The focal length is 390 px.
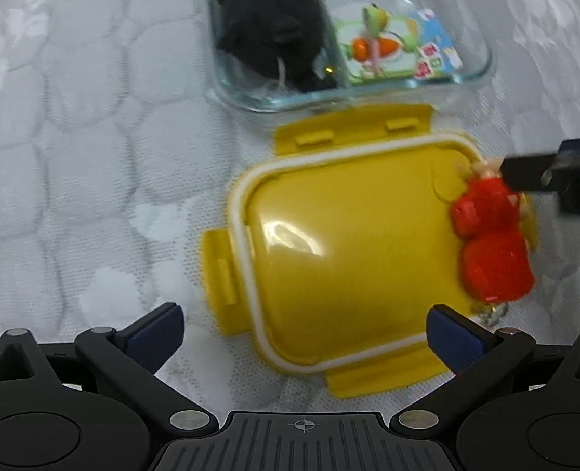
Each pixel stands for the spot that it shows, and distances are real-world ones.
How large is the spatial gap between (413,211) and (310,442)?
0.716ft

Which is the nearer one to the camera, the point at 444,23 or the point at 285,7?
the point at 285,7

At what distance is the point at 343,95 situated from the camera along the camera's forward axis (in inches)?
8.49

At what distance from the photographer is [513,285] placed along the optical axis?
21.4 cm

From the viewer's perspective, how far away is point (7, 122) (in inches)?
9.51

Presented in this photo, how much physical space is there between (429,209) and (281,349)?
13.6 cm

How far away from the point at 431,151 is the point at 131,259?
0.219 meters

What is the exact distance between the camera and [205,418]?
0.065 metres

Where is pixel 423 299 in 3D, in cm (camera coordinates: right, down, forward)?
(8.9, 4.4, 24.9)

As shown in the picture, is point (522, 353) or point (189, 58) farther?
point (189, 58)

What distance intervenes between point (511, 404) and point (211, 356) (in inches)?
8.00

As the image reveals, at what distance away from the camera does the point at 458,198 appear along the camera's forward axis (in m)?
0.256

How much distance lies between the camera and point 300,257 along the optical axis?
247 millimetres

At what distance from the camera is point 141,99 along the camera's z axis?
0.832 ft

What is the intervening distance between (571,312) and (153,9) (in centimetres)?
43.0

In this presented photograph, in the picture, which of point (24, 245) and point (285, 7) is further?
point (24, 245)

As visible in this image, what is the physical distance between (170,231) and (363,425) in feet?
0.676

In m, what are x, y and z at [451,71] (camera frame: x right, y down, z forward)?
(0.119, -0.120, 0.251)

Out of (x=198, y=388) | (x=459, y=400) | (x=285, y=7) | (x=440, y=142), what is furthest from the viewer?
(x=440, y=142)

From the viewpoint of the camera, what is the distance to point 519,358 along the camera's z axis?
3.10 inches

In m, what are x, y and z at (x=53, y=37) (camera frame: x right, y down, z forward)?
(-0.202, -0.163, 0.252)

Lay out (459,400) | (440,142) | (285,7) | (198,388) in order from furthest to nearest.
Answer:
(440,142) → (198,388) → (285,7) → (459,400)

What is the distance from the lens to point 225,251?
0.792 feet
